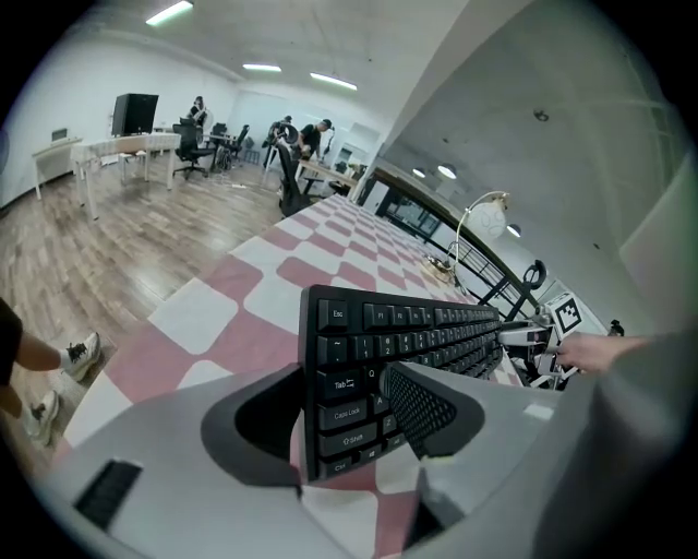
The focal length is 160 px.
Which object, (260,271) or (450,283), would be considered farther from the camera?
(450,283)

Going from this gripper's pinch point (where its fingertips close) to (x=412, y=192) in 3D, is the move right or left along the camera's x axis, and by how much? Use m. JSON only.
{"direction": "right", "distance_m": 0.418}

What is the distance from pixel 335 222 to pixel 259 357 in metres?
0.470

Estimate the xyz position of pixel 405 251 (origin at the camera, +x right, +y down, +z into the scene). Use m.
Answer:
(0.236, -0.119, 0.657)

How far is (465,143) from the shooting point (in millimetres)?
2945

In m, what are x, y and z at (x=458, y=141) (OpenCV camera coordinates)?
(2.835, -3.570, 3.015)

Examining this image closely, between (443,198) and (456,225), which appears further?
(443,198)

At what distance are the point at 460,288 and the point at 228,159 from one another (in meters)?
4.923

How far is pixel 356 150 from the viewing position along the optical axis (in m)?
4.813

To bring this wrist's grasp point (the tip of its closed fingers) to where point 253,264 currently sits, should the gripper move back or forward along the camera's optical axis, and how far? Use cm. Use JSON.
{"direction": "forward", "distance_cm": 11.3}

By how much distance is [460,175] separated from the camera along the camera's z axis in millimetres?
4327

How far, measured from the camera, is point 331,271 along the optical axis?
301 millimetres

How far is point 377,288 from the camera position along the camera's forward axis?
1.085 feet

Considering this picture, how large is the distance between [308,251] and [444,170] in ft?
16.103

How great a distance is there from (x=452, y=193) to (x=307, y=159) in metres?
5.893

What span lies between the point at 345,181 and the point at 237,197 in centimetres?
169.9

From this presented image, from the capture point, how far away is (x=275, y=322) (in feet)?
0.572

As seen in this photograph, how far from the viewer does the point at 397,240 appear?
73.9 cm

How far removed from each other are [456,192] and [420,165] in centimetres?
177.7

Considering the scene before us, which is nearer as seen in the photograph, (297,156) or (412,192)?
(412,192)

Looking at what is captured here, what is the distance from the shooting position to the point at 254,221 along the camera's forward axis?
1.841 meters

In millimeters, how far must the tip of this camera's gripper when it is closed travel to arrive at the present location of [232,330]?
129

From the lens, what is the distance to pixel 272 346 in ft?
0.502

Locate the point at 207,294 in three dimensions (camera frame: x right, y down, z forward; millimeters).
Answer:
(-159, 16, 154)

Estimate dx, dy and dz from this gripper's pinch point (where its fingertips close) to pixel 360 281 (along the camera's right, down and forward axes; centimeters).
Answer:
(1.6, -5.2, 21.2)

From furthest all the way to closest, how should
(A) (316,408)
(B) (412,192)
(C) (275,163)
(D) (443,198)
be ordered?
(D) (443,198)
(C) (275,163)
(B) (412,192)
(A) (316,408)

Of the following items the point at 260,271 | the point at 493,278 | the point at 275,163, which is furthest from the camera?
the point at 493,278
